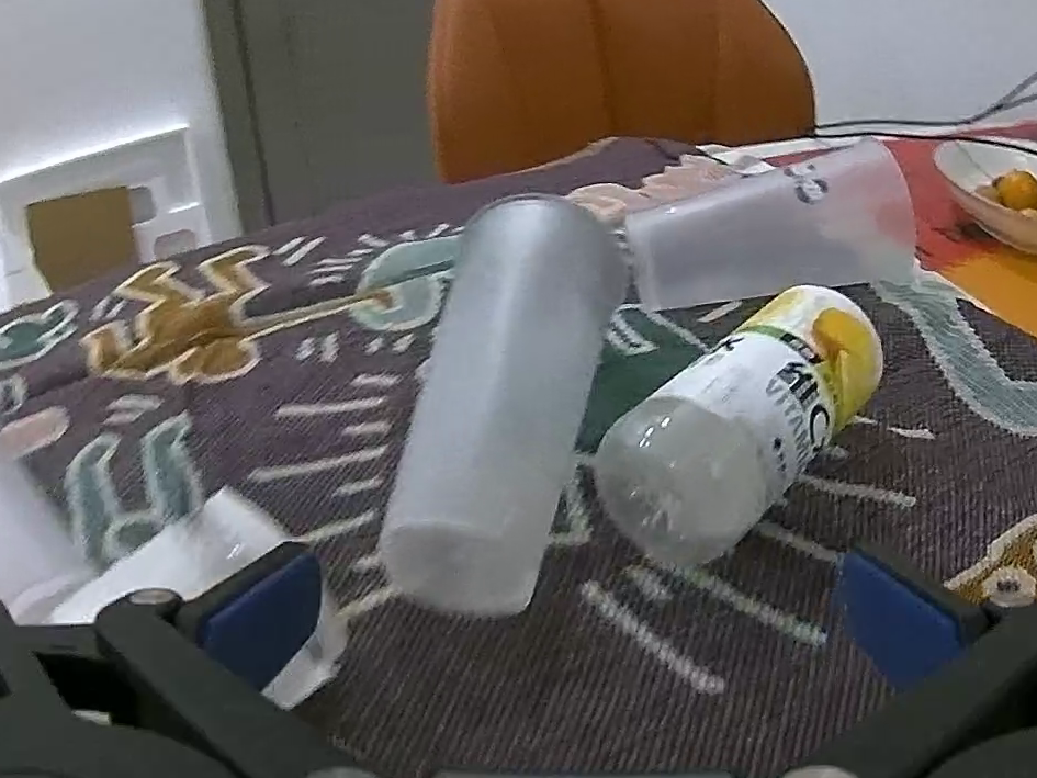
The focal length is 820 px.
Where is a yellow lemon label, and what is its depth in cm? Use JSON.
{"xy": [750, 412], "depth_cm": 27.2}
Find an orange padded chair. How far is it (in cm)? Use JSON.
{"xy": [613, 52], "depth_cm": 86.5}
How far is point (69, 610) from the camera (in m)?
0.195
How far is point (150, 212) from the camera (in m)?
1.500
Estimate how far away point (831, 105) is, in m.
1.199
